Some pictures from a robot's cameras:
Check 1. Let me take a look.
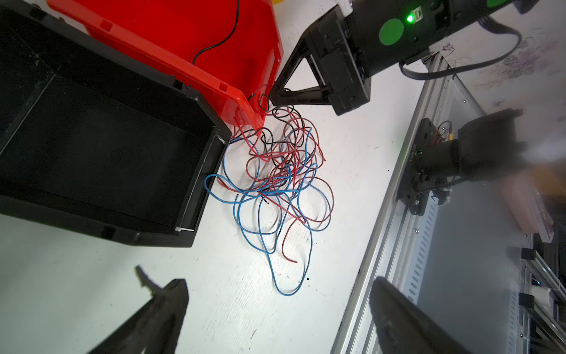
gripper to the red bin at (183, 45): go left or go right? Left
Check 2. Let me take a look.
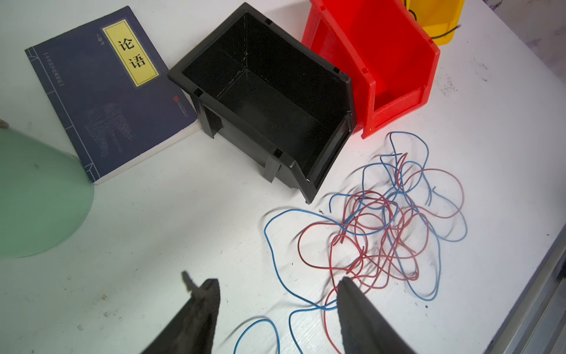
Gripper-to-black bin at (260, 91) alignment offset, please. 2.6 centimetres left / 5.9 centimetres up
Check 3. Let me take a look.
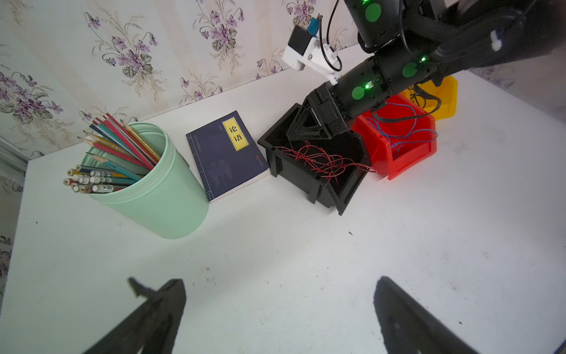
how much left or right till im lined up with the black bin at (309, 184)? 5.0 centimetres right
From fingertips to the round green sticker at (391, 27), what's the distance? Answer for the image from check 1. 18.3 centimetres
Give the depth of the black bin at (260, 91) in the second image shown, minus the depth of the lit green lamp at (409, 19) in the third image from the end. 13.3 centimetres
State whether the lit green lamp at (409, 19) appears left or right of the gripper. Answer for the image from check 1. Right
